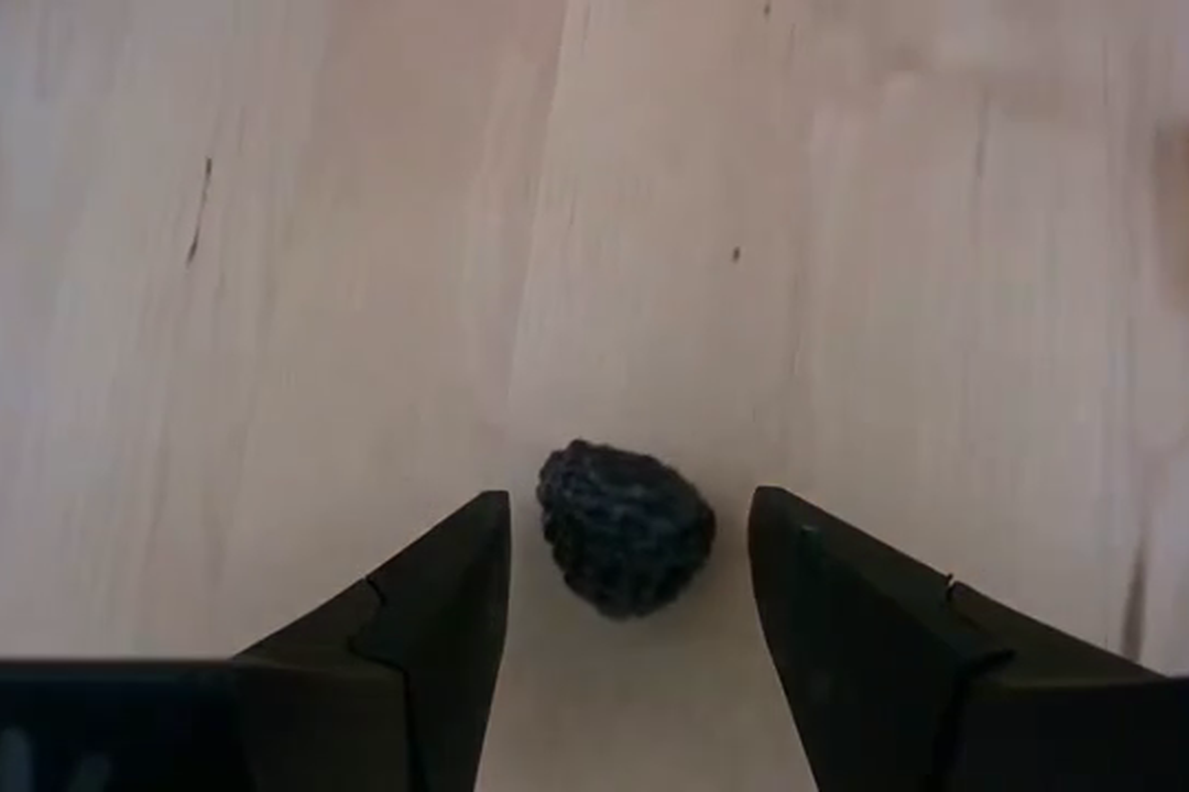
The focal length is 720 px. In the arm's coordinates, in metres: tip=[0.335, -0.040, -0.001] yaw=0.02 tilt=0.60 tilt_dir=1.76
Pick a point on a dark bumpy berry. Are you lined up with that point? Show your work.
Dark bumpy berry: at (626, 524)
Going straight down, the gripper lands at: (616, 527)
Gap right in the image ≈ 0.001 m
Gap up in the image ≈ 0.000 m
Image right, in the arm's axes = (cos(yaw), sin(yaw)) = (cos(0.02), sin(0.02)) = (1.000, 0.020)
Image up, in the arm's axes = (-sin(yaw), cos(yaw)) = (-0.020, 1.000)
Move = gap right × image right + gap up × image up = 0.001 × (1.000, 0.020) + 0.000 × (-0.020, 1.000) = (0.001, 0.000) m
New position = tip + move = (0.335, -0.040) + (0.001, 0.000) = (0.336, -0.040) m
Length of the move = √(0.001² + 0.000²) = 0.001 m
Lined up (within 0.02 m)? 0.001 < 0.02, so yes
